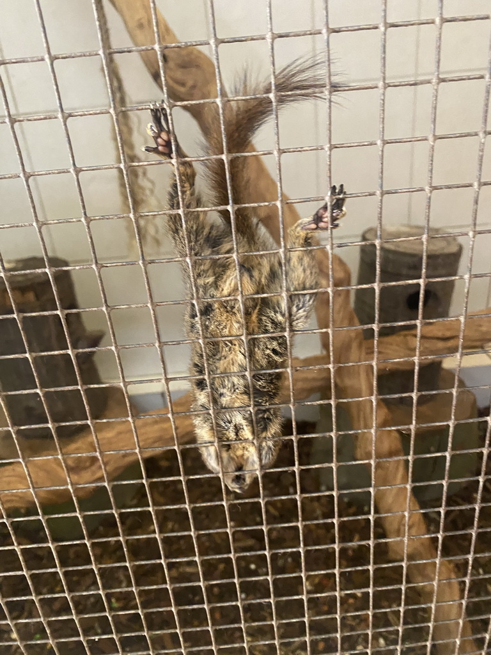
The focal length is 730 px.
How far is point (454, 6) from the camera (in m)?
0.60
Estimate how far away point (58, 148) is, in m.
0.65
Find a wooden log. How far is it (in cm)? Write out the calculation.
Location: (345, 344)
Edge pixels: (143, 0), (473, 647)
Apparent span = √((473 − 143)² + (647 − 0)²) = 726 px
Physical span ≈ 54.7 cm
Depth = focal length × physical span / apparent span = 730 × 54.7 / 726 = 55.0 cm
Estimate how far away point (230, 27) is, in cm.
60.1
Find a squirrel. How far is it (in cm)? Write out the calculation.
Location: (257, 276)
Edge pixels: (238, 492), (244, 82)
Apparent span = √((244 − 238)² + (492 − 82)²) = 410 px
Physical span ≈ 29.9 cm
Depth = focal length × physical span / apparent span = 730 × 29.9 / 410 = 53.2 cm
